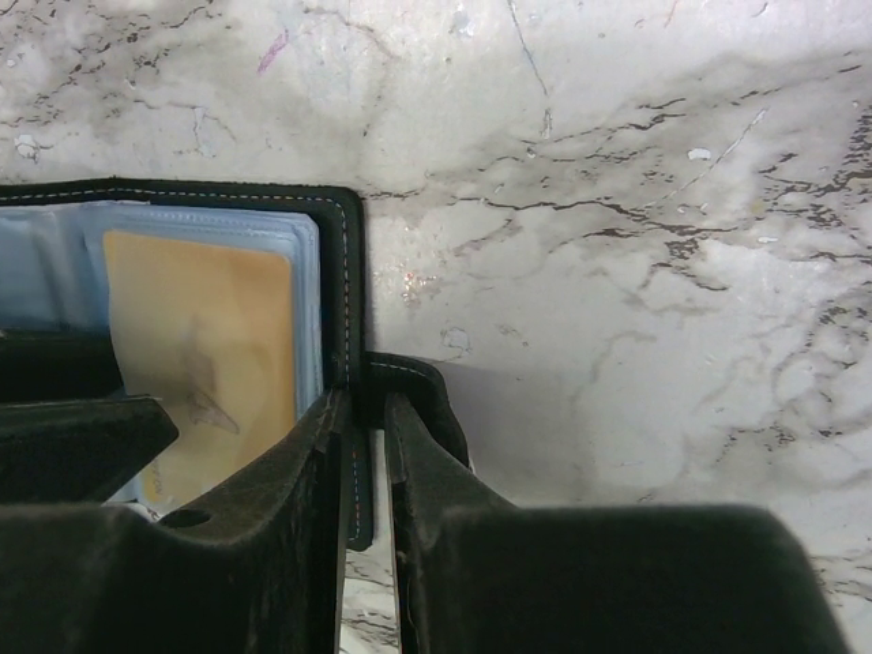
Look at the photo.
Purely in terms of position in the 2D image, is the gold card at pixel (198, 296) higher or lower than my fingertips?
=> In the 2D image, the gold card at pixel (198, 296) appears higher than the fingertips.
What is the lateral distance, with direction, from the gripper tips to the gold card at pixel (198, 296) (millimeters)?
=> Measured left/right from the fingertips, the gold card at pixel (198, 296) sits 42 millimeters left.
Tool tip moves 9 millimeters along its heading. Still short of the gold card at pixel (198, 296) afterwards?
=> Yes.
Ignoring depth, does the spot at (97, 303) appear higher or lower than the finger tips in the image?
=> The spot at (97, 303) is higher in the image.
